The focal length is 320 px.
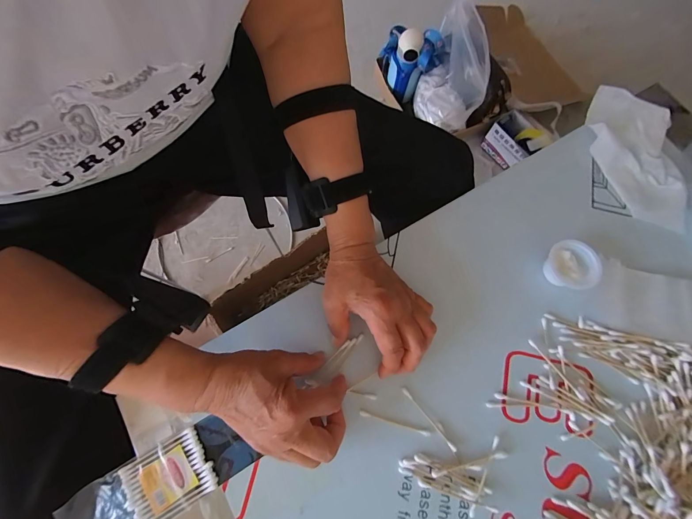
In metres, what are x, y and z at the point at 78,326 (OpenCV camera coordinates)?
(-0.187, 0.047, 0.222)

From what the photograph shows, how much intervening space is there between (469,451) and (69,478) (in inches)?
14.46

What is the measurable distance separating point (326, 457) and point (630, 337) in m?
0.333

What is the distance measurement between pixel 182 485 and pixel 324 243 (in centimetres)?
60.6

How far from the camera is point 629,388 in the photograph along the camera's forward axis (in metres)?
0.326

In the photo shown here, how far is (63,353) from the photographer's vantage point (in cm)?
21.5

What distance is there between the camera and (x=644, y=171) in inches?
15.31

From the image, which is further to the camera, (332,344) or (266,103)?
(266,103)

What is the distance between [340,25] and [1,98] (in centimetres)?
23.5

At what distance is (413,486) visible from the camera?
0.992 ft

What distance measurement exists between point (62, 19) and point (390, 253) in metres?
0.307

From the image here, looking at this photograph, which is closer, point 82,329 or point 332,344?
point 82,329

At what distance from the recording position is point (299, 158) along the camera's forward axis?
12.54 inches

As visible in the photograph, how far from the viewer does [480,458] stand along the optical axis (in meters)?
0.303

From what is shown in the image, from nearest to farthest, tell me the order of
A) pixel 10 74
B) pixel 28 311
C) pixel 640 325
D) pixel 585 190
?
1. pixel 10 74
2. pixel 28 311
3. pixel 640 325
4. pixel 585 190

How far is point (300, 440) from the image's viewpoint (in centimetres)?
26.2

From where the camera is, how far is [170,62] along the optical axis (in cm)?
17.5

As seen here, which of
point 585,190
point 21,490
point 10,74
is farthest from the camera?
point 585,190

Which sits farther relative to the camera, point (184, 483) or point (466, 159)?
point (466, 159)

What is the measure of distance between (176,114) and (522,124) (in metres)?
0.925

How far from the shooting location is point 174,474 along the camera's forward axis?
0.295 meters

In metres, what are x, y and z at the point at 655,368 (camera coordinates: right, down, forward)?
(0.317, 0.111, 0.326)

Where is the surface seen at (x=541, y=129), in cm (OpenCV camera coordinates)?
(52.8, -35.1, 85.7)
